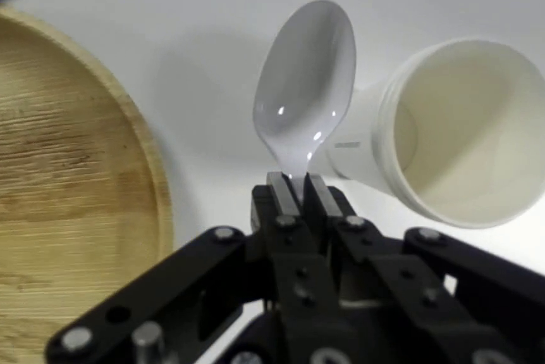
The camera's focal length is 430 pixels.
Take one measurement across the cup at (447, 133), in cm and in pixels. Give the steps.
Real size ≈ 7.6 cm
Opposite edges: (415, 212), (486, 40)
Apparent size = sqrt((486 - 415)^2 + (212 - 40)^2) = 186 px
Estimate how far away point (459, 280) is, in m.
0.108
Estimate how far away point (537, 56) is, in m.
0.291
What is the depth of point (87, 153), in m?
0.249
